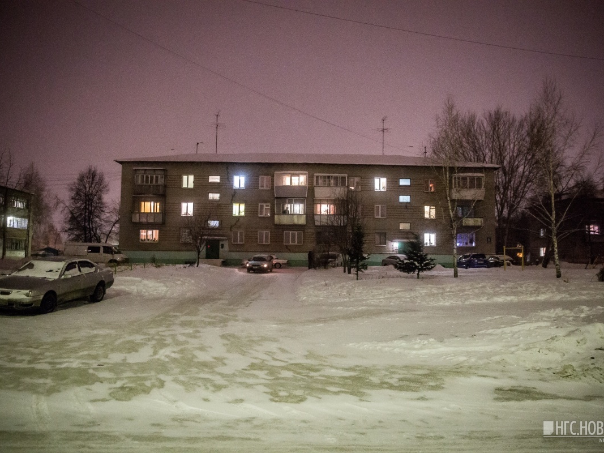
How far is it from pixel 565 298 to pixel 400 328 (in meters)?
8.13

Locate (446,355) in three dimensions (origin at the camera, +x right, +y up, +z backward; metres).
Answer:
(2.82, -2.52, -7.64)

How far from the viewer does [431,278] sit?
21273 millimetres

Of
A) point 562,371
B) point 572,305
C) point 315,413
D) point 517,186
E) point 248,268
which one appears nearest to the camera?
point 315,413

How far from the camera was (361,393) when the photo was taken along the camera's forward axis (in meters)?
5.58

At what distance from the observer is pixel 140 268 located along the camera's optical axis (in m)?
25.8

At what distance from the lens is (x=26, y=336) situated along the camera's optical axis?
8783 millimetres

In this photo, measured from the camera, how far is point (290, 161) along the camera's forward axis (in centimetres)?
4407

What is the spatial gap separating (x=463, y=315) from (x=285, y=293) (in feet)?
30.9

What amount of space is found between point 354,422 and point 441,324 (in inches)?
252

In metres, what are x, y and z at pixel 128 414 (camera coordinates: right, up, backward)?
(-2.04, -2.21, -4.66)

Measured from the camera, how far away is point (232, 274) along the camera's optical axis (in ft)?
93.2

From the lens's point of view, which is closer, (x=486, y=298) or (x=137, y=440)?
(x=137, y=440)

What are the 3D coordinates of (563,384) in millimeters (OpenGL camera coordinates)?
(3978, -2406, -5953)

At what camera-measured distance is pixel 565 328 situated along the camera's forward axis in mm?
8253

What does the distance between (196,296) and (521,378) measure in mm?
13377

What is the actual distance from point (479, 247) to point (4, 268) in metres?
44.2

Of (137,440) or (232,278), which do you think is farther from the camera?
(232,278)

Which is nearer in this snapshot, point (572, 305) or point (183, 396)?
point (183, 396)

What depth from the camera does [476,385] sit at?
5956 mm

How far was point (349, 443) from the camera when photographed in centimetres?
410

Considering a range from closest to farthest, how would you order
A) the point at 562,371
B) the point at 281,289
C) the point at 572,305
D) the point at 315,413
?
the point at 315,413 → the point at 562,371 → the point at 572,305 → the point at 281,289

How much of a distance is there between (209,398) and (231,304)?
9647 millimetres
